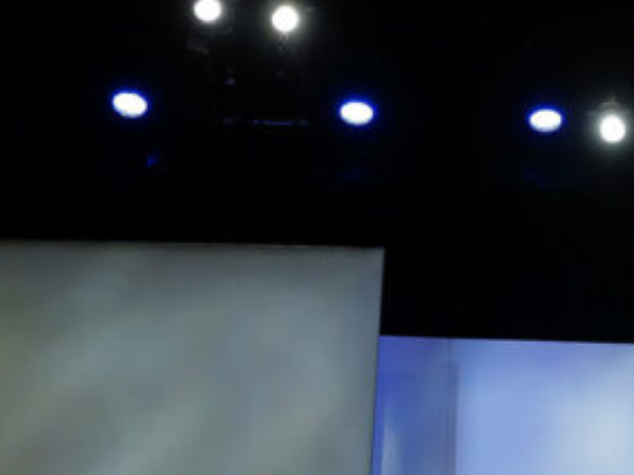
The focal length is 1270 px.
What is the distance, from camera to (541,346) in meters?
6.80

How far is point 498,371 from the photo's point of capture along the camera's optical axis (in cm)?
673

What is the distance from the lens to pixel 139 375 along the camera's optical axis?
5.81 metres

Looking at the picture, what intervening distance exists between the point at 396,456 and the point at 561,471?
87cm

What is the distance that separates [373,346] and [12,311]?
1.68 metres

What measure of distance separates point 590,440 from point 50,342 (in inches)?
110

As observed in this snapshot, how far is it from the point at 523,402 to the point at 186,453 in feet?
6.45

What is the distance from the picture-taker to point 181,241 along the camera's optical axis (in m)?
6.11

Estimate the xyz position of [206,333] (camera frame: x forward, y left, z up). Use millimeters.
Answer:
(5883, 505, -443)

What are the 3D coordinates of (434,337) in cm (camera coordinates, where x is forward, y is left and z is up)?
(683, -63, -54)

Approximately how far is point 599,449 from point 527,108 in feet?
6.49

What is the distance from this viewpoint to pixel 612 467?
21.3 feet

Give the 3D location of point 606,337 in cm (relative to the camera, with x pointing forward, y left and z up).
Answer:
(679, -157, -54)

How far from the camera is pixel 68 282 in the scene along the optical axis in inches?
238

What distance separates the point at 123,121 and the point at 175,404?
51.5 inches

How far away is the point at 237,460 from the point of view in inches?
220

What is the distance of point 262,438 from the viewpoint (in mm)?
5635

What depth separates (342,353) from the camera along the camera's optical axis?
5764mm
